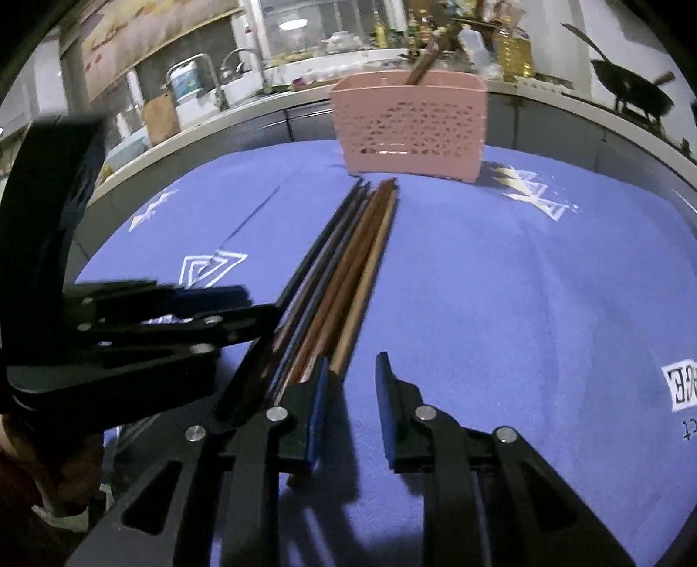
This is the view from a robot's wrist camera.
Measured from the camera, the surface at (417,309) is 6 in away.
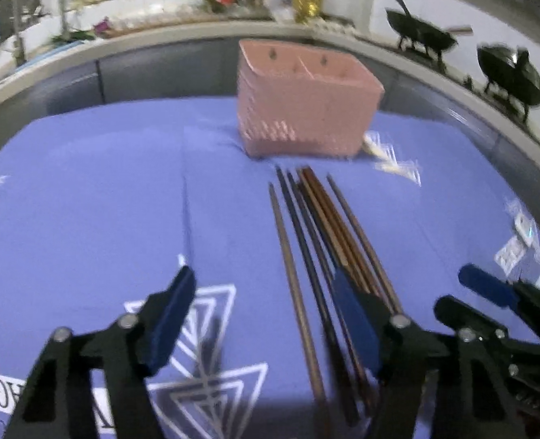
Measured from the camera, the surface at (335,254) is 8 in away.
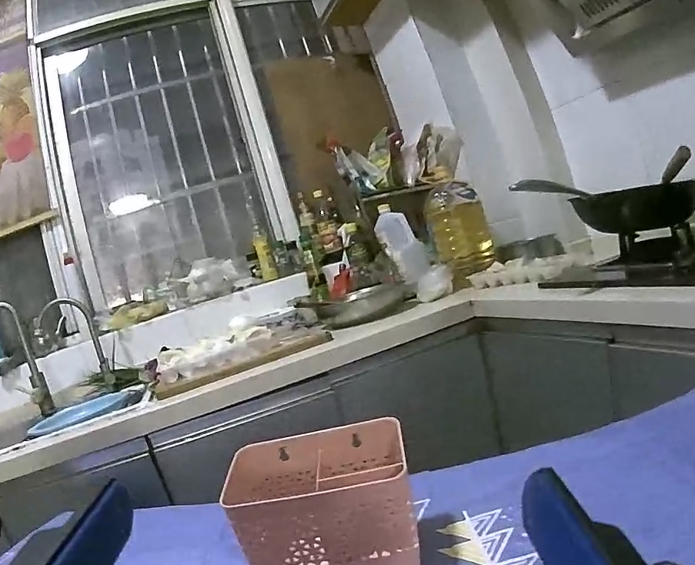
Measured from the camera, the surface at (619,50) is 39 in away.
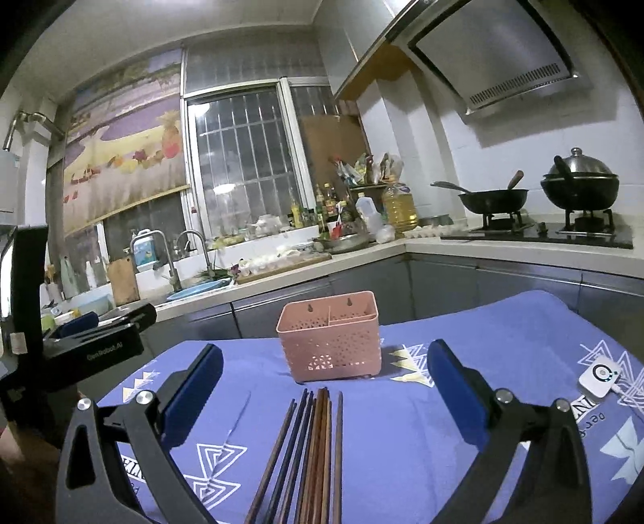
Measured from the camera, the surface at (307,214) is 58 in away.
